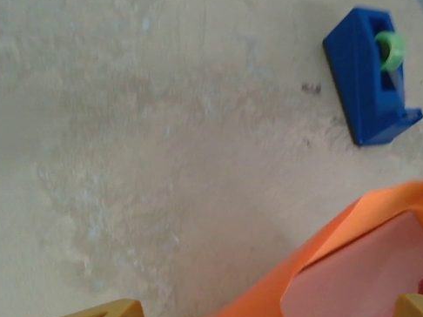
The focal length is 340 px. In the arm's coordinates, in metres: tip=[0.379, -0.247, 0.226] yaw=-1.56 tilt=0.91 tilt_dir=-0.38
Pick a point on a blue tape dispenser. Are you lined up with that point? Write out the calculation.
Blue tape dispenser: pixel (371, 76)
Where the gripper would land if it went straight down: (149, 312)
Gap right in the image ~ 0.204 m
Gap up in the image ~ 0.253 m
Image right, in the arm's axes = (cos(yaw), sin(yaw)) = (cos(-1.56), sin(-1.56)) = (0.011, -1.000)
Image up, in the arm's axes = (-sin(yaw), cos(yaw)) = (1.000, 0.011)
Move = gap right * image right + gap up * image up = 0.204 * (0.011, -1.000) + 0.253 * (1.000, 0.011) = (0.255, -0.201) m
Goal = tip + move = (0.379, -0.247) + (0.255, -0.201) = (0.634, -0.448) m
Distance to move = sqrt(0.255**2 + (-0.201)**2) = 0.325 m
Lined up (within 0.02 m)? 0.325 >= 0.02, so no
